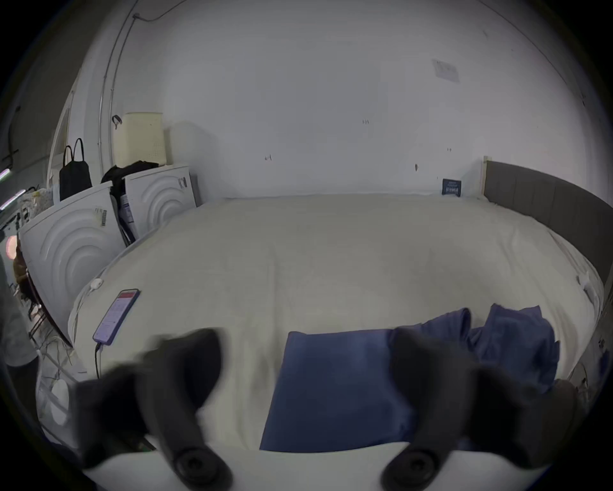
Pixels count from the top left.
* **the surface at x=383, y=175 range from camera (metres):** 1.05
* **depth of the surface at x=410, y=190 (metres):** 1.06
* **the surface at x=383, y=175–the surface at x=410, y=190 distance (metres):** 0.22
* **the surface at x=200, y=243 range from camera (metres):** 0.51
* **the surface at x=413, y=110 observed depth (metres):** 0.82
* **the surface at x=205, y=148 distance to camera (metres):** 1.11
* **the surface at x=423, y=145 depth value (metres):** 0.91
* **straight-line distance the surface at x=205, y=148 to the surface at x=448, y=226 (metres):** 1.55
